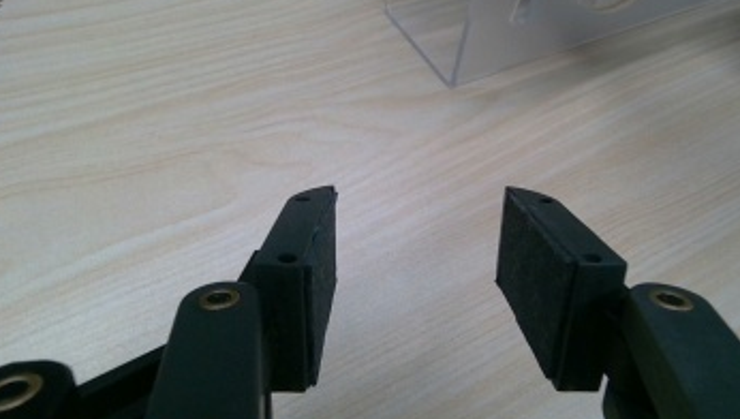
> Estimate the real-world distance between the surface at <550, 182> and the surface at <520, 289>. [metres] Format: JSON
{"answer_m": 0.105}
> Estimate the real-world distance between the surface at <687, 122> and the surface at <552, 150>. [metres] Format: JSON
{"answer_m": 0.075}
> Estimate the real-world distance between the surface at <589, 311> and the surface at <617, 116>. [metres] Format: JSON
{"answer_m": 0.169}
